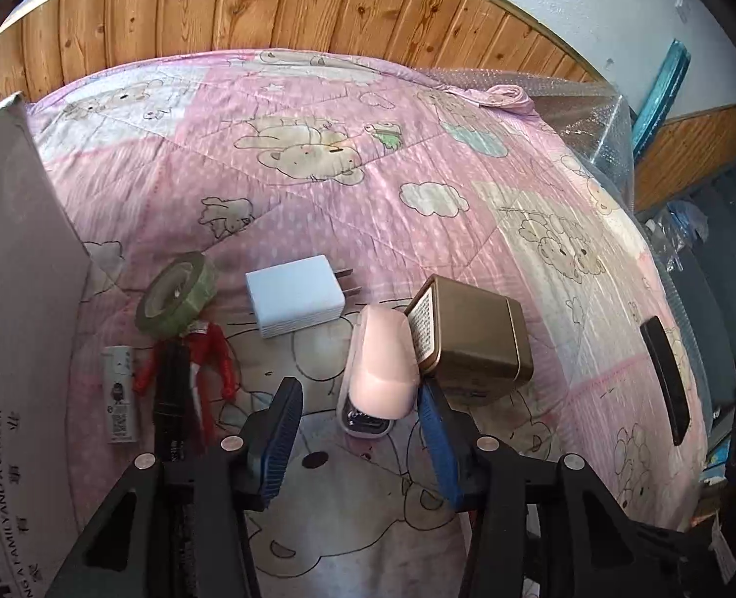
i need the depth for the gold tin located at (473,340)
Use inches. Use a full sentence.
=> The gold tin located at (473,340) has a depth from the camera of 4.7 inches.
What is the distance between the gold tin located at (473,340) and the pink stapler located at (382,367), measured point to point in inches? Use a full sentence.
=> The distance of the gold tin located at (473,340) from the pink stapler located at (382,367) is about 1.6 inches.
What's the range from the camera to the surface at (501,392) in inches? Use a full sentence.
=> The camera sees the surface at (501,392) at a depth of 5.1 inches.
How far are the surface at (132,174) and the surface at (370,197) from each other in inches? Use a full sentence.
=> distance from the surface at (132,174) to the surface at (370,197) is roughly 7.6 inches
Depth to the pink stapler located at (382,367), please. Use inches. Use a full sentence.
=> From where the picture was taken, the pink stapler located at (382,367) is about 4.3 inches away.
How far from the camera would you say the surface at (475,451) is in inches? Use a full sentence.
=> Relative to the camera, the surface at (475,451) sits at a depth of 2.9 inches.
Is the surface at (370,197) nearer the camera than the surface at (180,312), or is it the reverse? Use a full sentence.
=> Depth-wise, of the surface at (370,197) and the surface at (180,312), the nearer is the surface at (180,312).
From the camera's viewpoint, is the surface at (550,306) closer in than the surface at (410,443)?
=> No
